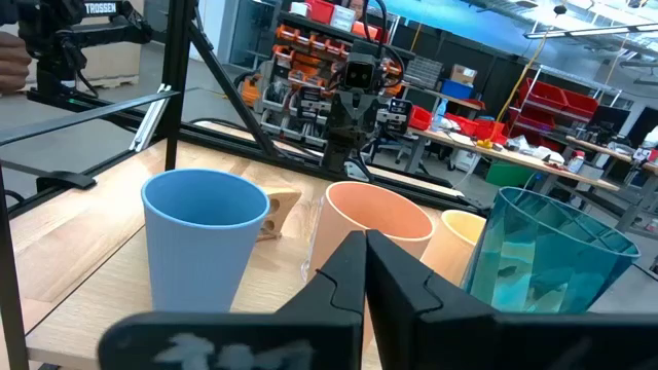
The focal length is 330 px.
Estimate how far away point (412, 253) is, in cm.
20.2
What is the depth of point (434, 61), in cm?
388.7
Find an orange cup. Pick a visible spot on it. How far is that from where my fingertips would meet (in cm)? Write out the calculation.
Where the fingertips would meet: at (362, 243), depth ~ 10.9 cm
Orange cup: at (362, 207), depth ~ 26.0 cm
Forward = object depth - fingertip depth = 26.0 - 10.9 = 15.1 cm
Right of the fingertips ~ 1.5 cm
Down from the fingertips ~ -0.3 cm
Straight-line distance = sqrt(forward**2 + right**2 + down**2) = sqrt(15.1**2 + 1.5**2 + (-0.3)**2) = 15.2 cm
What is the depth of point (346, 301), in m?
0.061
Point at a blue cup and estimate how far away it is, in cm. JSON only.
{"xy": [207, 207], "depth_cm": 26.3}
